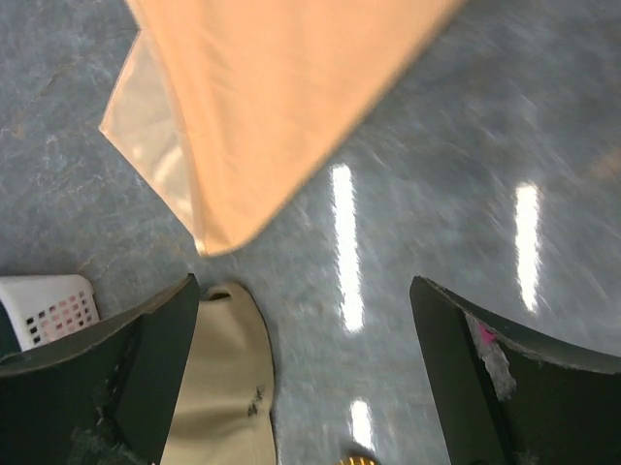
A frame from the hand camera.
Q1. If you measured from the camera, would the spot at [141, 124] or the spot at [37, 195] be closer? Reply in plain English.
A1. The spot at [141, 124] is closer to the camera.

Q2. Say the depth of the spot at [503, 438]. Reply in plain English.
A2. Approximately 3.2 inches.

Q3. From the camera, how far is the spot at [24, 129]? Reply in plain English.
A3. Looks like 17.5 inches.

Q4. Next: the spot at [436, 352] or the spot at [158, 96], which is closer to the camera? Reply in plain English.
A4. The spot at [436, 352], by the look of it.

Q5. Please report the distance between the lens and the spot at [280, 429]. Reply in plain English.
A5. It's 15.6 inches away.

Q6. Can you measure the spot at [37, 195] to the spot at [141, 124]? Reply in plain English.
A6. It's about 8.2 inches.

